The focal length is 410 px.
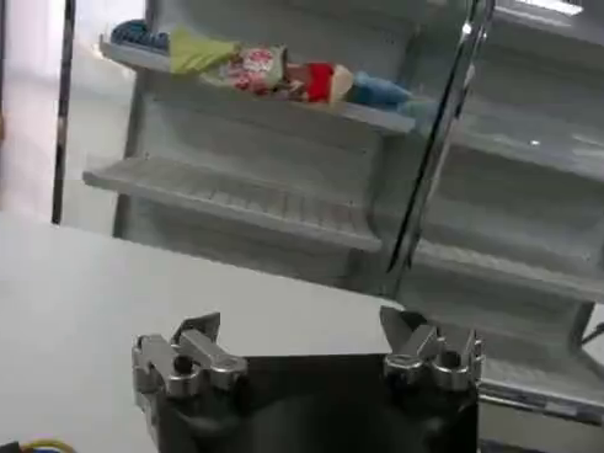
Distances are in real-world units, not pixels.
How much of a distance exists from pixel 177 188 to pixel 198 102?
40.8 centimetres

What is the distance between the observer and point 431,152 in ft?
3.423

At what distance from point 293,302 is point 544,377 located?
123.8 centimetres

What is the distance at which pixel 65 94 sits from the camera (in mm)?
1013

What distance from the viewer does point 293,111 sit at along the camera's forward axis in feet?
4.814

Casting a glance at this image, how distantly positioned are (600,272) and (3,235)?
1.811 meters

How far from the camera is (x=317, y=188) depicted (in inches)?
60.84

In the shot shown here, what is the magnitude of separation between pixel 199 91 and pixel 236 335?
1190 millimetres

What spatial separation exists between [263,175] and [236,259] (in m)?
0.338

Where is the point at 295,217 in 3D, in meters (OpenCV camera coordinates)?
(-0.019, -0.028, 1.245)

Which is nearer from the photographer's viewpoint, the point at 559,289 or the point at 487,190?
the point at 559,289

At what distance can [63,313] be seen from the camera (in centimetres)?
43.1

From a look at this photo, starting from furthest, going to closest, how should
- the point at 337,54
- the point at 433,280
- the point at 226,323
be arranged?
the point at 433,280
the point at 337,54
the point at 226,323

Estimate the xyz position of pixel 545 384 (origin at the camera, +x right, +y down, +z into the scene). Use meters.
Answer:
(0.813, 0.527, 1.354)

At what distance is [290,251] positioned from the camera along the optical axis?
1.567m

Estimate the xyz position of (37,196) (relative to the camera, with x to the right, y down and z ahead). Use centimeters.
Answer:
(-119.6, -13.6, 180.8)

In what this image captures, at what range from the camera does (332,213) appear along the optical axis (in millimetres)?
1397

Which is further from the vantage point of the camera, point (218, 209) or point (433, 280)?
point (433, 280)

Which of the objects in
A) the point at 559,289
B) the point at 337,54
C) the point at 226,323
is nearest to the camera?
the point at 226,323

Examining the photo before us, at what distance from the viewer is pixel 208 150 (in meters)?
1.513

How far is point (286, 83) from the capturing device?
107.3 centimetres

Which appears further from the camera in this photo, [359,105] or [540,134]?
[540,134]

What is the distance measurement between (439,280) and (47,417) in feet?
4.873
